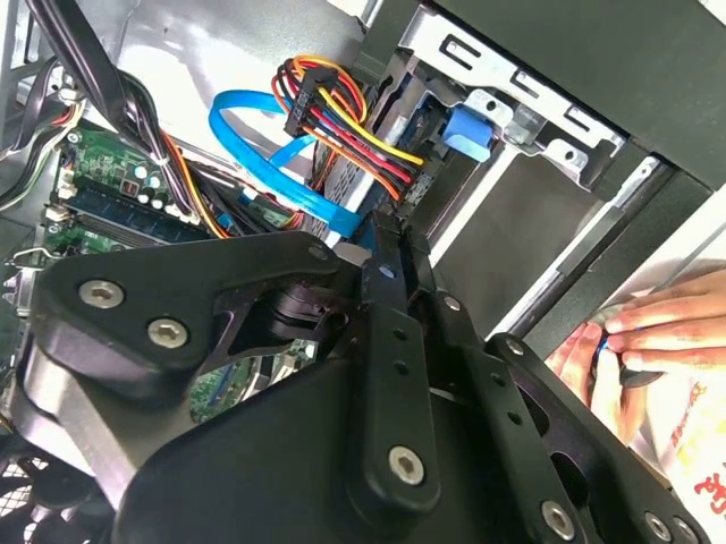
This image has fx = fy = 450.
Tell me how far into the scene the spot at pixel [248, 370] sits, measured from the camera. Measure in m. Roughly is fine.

around 0.33 metres

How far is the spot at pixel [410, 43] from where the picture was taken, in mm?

around 126 millimetres

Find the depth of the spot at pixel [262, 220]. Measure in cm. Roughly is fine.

around 27 centimetres

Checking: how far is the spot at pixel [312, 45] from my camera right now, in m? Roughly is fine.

around 0.28 metres

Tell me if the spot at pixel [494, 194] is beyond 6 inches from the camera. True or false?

true

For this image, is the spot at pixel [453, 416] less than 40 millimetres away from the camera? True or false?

false

